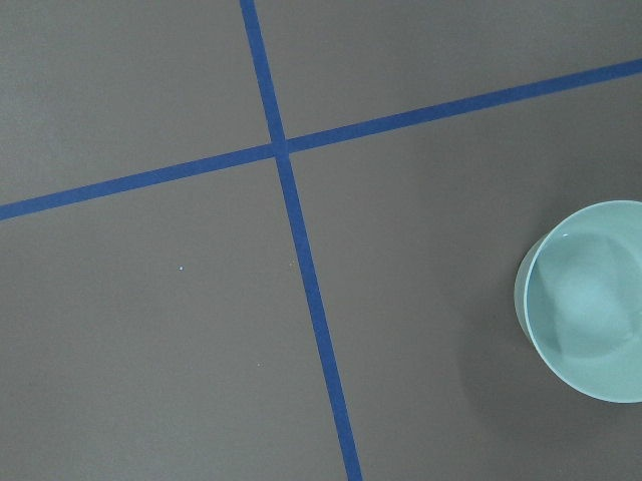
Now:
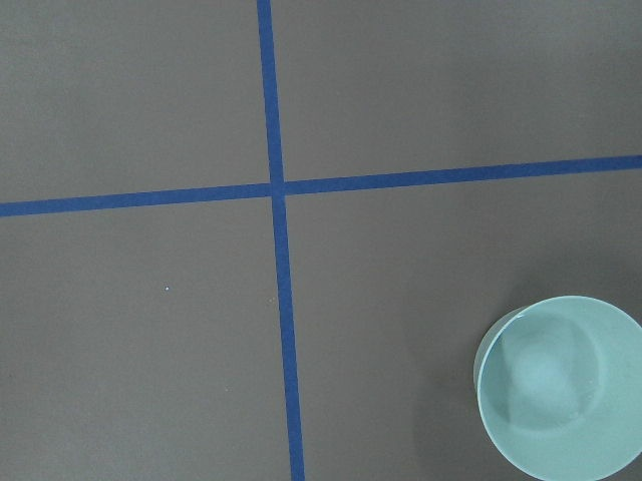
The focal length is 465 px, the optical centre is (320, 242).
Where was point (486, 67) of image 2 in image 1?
out of view
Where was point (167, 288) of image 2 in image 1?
[180, 268]
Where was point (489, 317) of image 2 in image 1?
[521, 247]
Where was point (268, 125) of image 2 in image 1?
[261, 84]
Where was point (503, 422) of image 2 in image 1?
[557, 354]
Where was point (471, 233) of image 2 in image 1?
[489, 163]
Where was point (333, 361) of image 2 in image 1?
[365, 318]
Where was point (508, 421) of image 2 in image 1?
[560, 353]
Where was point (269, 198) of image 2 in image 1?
[273, 159]
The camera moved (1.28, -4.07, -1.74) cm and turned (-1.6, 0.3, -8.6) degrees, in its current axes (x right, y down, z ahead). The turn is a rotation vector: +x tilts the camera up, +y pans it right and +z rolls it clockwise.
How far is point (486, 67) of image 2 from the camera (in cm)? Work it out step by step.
Same point in image 1: out of view, so can't triangulate
Depth by eye ≈ 34.8 cm
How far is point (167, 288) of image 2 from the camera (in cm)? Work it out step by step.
Same point in image 1: (180, 268)
Lens distortion: small
With the camera's turn undone = (180, 268) rotated by (1.6, -0.3, 8.6) degrees = (176, 234)
Shift in y = 234 − 288 = -54 px
Pixels from centre = 234 − 242 = -8 px
Depth = (focal length × move down − pixels from centre × move ahead) ÷ shift = (465 × (-4.07) − (-8) × (-1.74)) ÷ (-54) = (-1892.55 − 13.92) ÷ (-54) = -1906.47 ÷ (-54) = 35.3 cm
